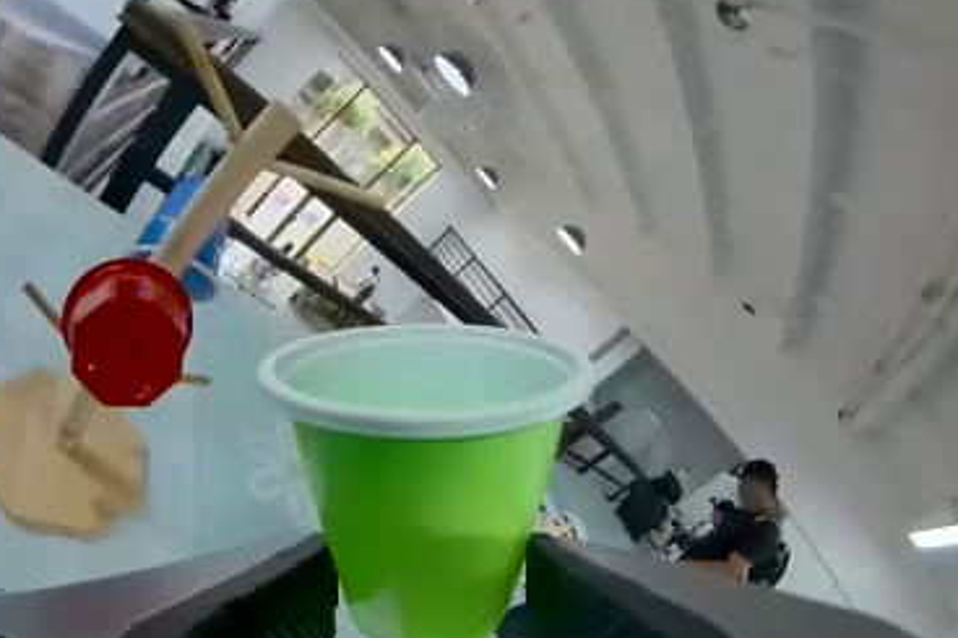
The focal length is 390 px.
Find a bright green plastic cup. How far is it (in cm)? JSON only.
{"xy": [430, 428], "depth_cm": 6.7}
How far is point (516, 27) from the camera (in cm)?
382.9
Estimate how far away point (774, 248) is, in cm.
349.2
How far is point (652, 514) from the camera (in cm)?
285.9
